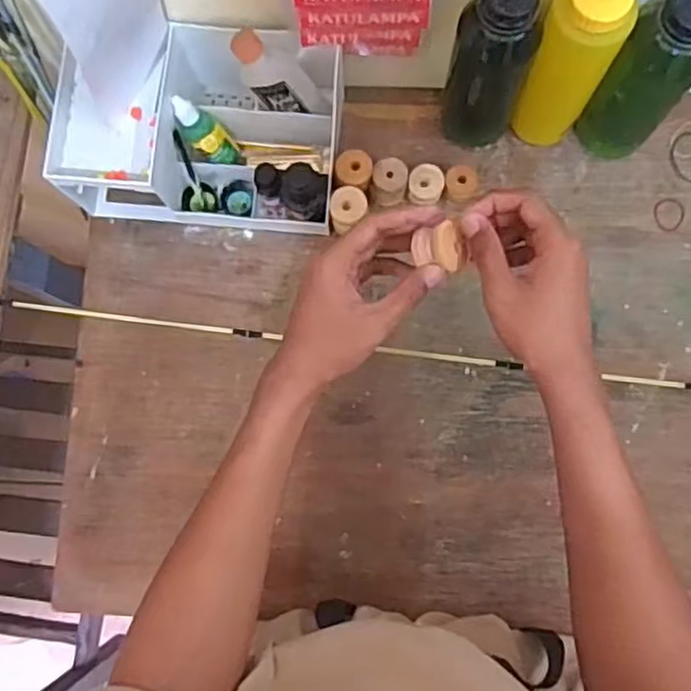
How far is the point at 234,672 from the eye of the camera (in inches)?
16.09

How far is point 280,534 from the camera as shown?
61.0 centimetres

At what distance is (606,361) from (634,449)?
0.082m

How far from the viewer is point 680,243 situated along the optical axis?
2.089ft

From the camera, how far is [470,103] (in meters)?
0.587

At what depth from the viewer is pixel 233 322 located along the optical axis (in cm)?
64.2

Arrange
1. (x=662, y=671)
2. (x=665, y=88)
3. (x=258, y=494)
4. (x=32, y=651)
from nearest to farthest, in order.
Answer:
(x=662, y=671), (x=258, y=494), (x=665, y=88), (x=32, y=651)

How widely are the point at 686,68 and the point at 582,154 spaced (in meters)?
0.140

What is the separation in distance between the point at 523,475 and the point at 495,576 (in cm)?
9.0

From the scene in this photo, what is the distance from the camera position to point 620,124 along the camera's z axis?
589 mm

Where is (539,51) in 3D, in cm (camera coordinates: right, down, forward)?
(14.7, -22.3, 53.2)

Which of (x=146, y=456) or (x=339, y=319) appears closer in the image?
(x=339, y=319)

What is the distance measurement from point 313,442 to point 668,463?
0.310m

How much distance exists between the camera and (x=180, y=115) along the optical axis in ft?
1.953

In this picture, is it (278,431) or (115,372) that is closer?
(278,431)

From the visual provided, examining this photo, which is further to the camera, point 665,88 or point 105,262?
point 105,262

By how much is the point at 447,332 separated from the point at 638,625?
30.6 centimetres

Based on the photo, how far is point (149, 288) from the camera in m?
0.647

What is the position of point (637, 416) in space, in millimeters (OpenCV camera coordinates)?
(258, 63, 620)

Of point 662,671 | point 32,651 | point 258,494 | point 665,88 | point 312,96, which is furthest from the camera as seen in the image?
point 32,651

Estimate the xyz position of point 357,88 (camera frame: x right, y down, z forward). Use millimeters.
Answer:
(11, -241, 656)

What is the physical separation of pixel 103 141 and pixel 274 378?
29.1cm

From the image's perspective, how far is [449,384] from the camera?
0.621 meters
